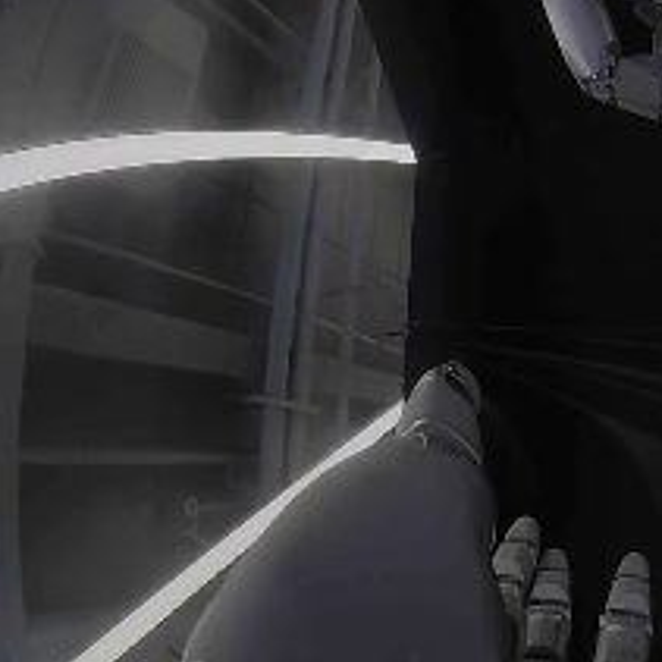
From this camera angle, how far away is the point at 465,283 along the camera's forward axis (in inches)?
56.04

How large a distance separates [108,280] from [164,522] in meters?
0.988

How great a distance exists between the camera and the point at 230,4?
7.990 ft

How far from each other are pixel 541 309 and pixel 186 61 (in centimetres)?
215.9

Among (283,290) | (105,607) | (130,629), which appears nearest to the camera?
(130,629)

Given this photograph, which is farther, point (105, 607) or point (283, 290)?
point (283, 290)

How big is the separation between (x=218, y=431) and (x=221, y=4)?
6.546 feet

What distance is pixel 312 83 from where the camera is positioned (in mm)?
2860

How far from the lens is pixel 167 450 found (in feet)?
6.907

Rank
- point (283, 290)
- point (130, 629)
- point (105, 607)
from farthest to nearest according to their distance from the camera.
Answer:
1. point (283, 290)
2. point (105, 607)
3. point (130, 629)

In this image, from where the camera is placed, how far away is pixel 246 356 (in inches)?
95.12

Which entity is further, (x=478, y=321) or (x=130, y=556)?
(x=130, y=556)

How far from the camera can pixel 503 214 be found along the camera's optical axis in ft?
4.533

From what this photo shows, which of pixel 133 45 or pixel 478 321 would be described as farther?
pixel 133 45

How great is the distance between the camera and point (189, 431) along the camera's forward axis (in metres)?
2.197

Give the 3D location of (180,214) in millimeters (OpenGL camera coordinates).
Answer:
(-819, 508, -2295)

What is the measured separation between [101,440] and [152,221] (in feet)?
2.947

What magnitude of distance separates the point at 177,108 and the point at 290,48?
938mm

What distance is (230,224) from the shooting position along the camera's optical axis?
250.9cm

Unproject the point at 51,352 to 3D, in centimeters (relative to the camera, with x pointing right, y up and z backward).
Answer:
(-124.3, -3.4, -174.6)

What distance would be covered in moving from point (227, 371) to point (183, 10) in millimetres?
1648

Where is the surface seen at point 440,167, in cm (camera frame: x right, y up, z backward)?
(40.0, 50.8, -158.7)

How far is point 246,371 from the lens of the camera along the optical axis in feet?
7.931
